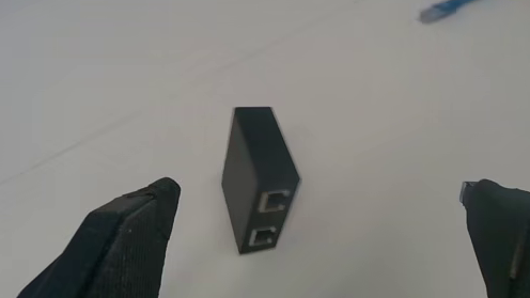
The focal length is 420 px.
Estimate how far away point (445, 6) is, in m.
0.327
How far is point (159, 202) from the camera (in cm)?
9.0
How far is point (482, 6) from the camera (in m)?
0.338
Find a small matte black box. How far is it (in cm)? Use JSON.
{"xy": [256, 182], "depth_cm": 15.9}
